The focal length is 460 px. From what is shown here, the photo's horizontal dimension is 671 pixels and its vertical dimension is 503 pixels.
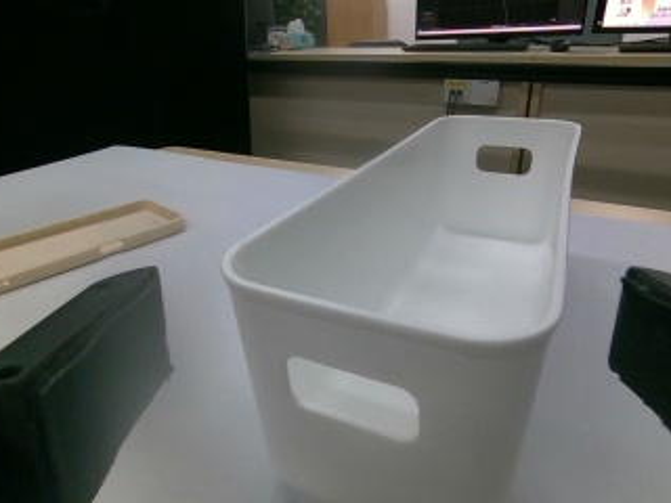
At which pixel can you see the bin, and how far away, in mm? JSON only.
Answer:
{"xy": [403, 344], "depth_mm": 113}

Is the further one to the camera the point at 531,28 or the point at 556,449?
the point at 531,28

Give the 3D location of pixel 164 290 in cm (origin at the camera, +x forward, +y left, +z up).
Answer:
(32.1, 11.9, -2.7)

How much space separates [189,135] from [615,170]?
140.1 centimetres

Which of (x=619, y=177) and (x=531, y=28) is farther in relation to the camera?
(x=531, y=28)

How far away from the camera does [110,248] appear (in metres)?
0.368

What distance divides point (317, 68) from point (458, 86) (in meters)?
0.457

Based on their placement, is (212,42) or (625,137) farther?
(212,42)

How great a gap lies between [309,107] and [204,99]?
400mm

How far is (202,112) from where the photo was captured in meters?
1.554

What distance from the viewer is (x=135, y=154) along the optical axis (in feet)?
2.154

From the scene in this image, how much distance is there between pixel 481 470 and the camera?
124 millimetres

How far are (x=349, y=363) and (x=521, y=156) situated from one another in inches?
58.76

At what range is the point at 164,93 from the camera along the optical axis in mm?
1597

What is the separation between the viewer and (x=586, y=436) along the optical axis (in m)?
0.197

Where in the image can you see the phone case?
(59, 250)

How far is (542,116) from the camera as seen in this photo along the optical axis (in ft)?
4.546

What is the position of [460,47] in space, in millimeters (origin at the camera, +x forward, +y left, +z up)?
(1563, -433, 709)

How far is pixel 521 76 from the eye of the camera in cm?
105.5
